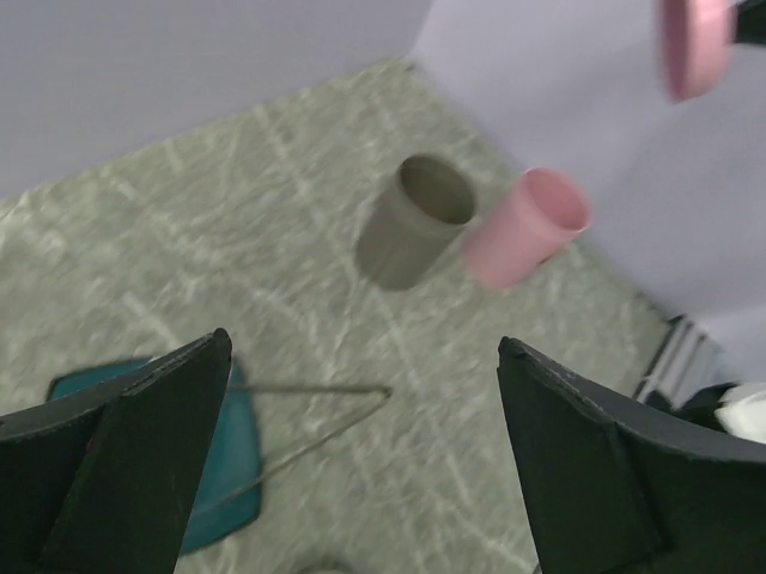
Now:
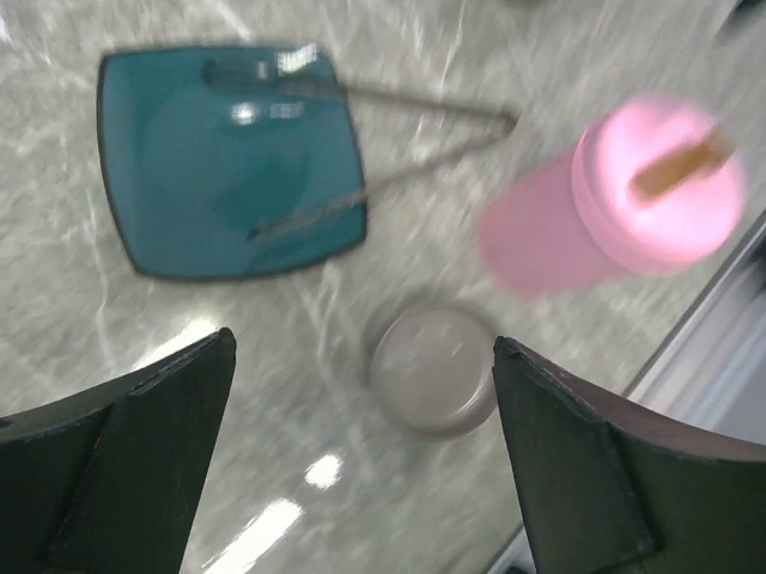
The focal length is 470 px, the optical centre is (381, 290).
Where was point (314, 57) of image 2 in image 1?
hidden
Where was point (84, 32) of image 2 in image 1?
[40, 355]
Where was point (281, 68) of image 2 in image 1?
hidden
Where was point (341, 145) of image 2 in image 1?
[243, 432]
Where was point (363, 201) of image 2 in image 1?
[258, 481]
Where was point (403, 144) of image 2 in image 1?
[298, 421]
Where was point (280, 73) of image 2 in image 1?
hidden
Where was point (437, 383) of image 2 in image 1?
out of view
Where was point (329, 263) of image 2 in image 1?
[229, 538]
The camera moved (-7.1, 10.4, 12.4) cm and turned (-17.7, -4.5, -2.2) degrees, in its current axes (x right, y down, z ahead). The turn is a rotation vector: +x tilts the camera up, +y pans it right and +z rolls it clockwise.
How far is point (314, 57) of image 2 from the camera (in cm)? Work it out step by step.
Match in image 1: hidden, so can't triangulate
Estimated depth: about 37.8 cm
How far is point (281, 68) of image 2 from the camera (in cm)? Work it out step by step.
Match in image 1: hidden, so can't triangulate
Estimated depth: about 37.2 cm
